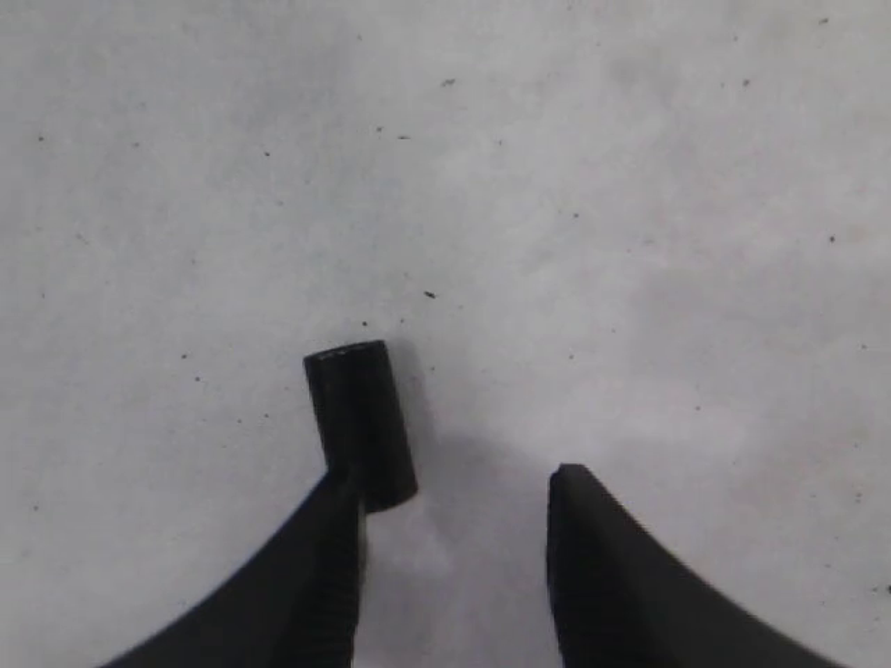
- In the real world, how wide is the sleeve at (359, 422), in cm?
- 1.7 cm, roughly.
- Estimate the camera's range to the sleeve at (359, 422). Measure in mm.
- About 140 mm.
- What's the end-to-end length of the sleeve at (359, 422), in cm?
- Roughly 3.5 cm.
